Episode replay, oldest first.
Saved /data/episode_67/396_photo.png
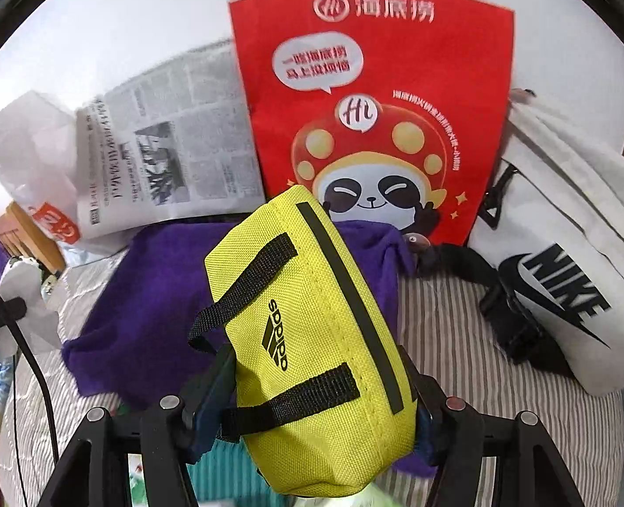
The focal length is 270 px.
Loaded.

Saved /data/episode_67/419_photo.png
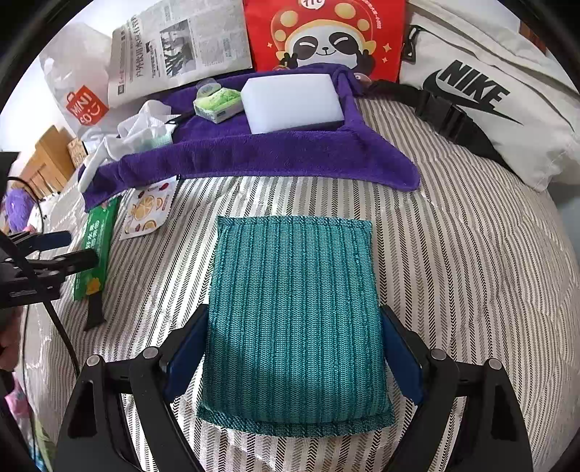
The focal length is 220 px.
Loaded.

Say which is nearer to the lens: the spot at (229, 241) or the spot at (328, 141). spot at (229, 241)
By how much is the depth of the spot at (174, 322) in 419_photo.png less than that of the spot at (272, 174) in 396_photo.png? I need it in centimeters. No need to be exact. 15
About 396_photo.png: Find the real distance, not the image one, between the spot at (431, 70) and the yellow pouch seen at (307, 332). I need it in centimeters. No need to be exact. 21
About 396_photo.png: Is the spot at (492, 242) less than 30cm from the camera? yes
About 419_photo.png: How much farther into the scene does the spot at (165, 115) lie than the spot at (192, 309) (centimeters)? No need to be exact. 13
